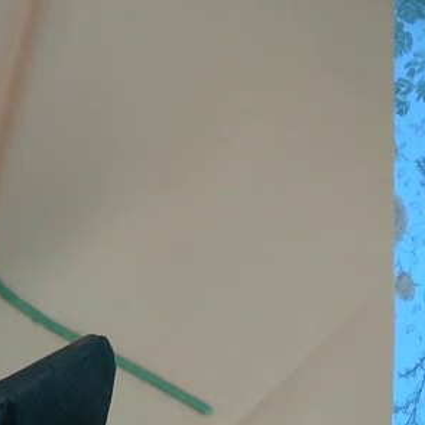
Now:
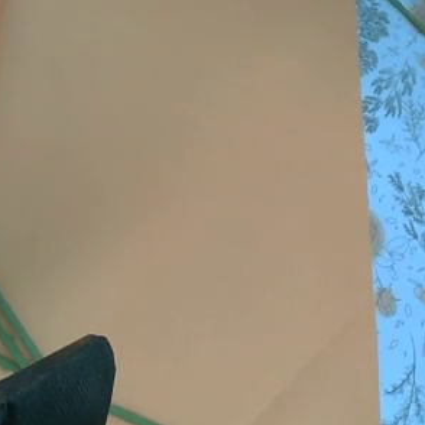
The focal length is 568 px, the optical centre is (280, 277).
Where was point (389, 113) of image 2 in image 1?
[420, 97]
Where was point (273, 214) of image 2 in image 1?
[301, 191]
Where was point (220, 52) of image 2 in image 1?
[258, 23]
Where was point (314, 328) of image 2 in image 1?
[334, 308]
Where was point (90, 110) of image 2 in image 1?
[126, 72]
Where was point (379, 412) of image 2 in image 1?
[392, 394]
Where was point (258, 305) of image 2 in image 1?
[281, 281]
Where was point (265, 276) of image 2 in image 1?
[289, 253]
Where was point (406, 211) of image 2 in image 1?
out of view
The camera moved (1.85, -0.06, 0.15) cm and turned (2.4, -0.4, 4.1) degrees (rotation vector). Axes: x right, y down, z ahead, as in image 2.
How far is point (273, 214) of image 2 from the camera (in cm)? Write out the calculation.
In image 1: (301, 191)
Lens distortion: small
Without the rotation = (301, 191) rotated by (-2.4, 0.4, -4.1) degrees = (300, 214)
Parallax in x = 300 - 273 = 27 px
Pixels from centre = 300 - 280 = 20 px
Depth = (focal length * move right - pixels from centre * move ahead) / parallax = (568 * 1.85 - 20 * 0.15) / 27 = (1050.8 - 3) / 27 = 1047.8 / 27 = 38.8 cm
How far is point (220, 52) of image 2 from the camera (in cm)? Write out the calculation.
In image 1: (258, 23)
Lens distortion: small
Without the rotation = (258, 23) rotated by (-2.4, 0.4, -4.1) degrees = (245, 53)
Parallax in x = 245 - 220 = 25 px
Pixels from centre = 245 - 280 = -35 px
Depth = (focal length * move right - pixels from centre * move ahead) / parallax = (568 * 1.85 - (-35) * 0.15) / 25 = (1050.8 - (-5.25)) / 25 = 1056.05 / 25 = 42.2 cm
